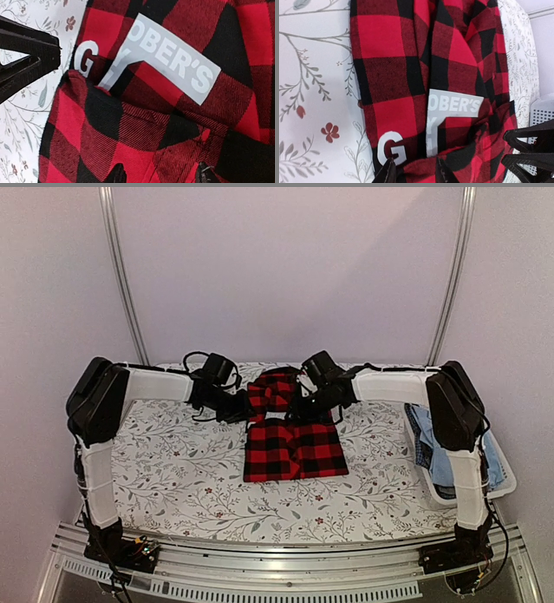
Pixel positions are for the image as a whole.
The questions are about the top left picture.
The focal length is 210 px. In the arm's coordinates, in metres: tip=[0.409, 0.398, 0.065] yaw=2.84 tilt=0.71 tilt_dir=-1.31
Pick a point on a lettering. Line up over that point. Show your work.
Lettering: at (168, 63)
Where the gripper would land: (177, 157)
Error right in the picture ≈ -0.008 m
Error up in the picture ≈ 0.058 m
Picture right, in the arm's axes = (cos(yaw), sin(yaw)) = (cos(2.84), sin(2.84)) = (-0.955, 0.297)
Picture up, in the arm's axes = (-sin(yaw), cos(yaw)) = (-0.297, -0.955)
Move = error right × picture right + error up × picture up = -0.008 × (-0.955, 0.297) + 0.058 × (-0.297, -0.955) = (-0.010, -0.058) m
New position = tip + move = (0.409, 0.398) + (-0.010, -0.058) = (0.399, 0.340) m
Distance to move = √((-0.010)² + (-0.058)²) = 0.059 m
Lined up to begin with (within 0.02 m)? 0.059 ≥ 0.02, so no
